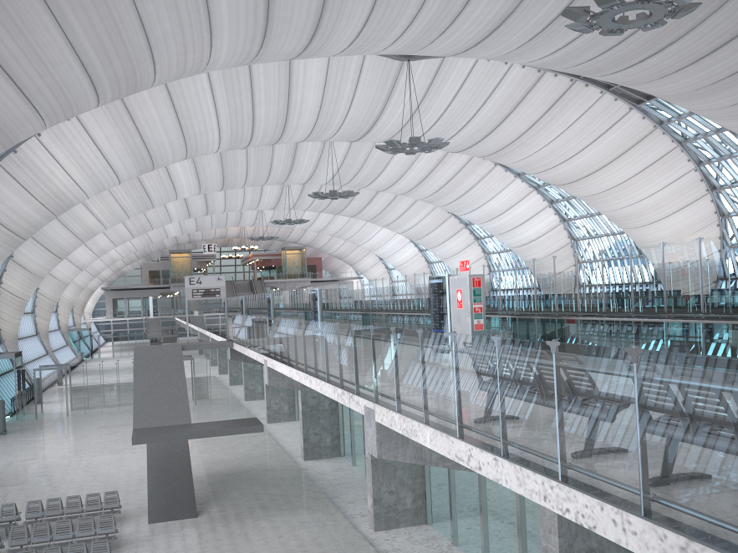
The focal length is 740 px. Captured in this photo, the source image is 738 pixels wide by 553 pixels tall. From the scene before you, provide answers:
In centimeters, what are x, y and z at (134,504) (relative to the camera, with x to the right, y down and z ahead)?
(-768, 748, 2427)

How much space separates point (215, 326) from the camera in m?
35.5

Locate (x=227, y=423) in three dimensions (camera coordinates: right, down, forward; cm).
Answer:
(-418, 435, 2195)

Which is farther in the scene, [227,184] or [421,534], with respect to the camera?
[227,184]

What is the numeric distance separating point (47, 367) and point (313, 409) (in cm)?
2547

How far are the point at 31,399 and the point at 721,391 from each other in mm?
47394

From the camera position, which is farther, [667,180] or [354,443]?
[667,180]

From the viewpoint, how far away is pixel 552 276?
17.5 metres

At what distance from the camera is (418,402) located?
8.42 metres

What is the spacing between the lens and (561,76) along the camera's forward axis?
43.2 m

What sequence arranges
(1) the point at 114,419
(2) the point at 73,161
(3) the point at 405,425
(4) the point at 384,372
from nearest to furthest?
(3) the point at 405,425 < (4) the point at 384,372 < (2) the point at 73,161 < (1) the point at 114,419

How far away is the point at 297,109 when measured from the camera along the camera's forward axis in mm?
42780

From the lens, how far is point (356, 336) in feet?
35.7

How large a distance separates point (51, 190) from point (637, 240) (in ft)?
133

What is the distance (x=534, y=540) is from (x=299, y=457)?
17126 mm

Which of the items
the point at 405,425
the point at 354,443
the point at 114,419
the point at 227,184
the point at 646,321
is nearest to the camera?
the point at 405,425

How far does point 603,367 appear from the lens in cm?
490

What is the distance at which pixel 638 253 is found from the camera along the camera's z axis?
1433 cm

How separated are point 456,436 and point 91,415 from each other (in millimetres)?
42610

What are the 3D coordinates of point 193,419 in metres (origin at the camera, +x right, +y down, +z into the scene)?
(-9.85, 8.06, 41.69)

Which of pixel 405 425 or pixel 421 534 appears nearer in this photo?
pixel 405 425

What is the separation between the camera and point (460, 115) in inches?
1805

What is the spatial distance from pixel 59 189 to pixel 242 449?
18462 millimetres
